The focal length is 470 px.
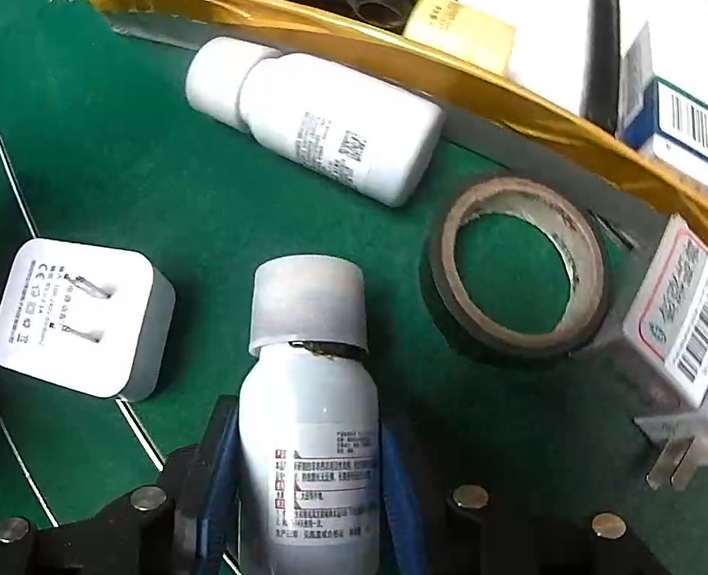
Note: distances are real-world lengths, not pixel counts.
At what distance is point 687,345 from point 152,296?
14.3 centimetres

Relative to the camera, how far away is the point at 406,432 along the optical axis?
0.331 feet

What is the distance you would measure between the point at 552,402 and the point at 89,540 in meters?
0.125

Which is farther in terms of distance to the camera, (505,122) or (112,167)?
(112,167)

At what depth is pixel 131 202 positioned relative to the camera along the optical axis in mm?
145

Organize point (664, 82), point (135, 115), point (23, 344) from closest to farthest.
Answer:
point (23, 344)
point (664, 82)
point (135, 115)

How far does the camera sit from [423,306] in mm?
138

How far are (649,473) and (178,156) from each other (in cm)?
18.5

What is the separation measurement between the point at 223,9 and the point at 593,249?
136 mm

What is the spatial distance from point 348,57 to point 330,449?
10.6cm

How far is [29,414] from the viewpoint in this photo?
0.397ft

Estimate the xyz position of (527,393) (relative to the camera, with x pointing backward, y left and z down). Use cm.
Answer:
(-13.1, -5.2, 3.2)

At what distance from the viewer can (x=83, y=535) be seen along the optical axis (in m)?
0.064

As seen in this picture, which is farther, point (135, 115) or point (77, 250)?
point (135, 115)

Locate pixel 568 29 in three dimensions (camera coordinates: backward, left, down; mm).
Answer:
(-168, -98, -113)

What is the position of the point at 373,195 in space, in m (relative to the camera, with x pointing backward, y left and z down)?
(-0.131, -0.006, -0.026)

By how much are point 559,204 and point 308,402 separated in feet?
0.310

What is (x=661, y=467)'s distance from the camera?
10.8 cm

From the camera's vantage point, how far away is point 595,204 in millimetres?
136

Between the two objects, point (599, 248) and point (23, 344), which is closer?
point (23, 344)

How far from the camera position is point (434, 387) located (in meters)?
0.131

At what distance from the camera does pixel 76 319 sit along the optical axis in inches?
4.17

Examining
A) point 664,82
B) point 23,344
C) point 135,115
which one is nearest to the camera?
point 23,344
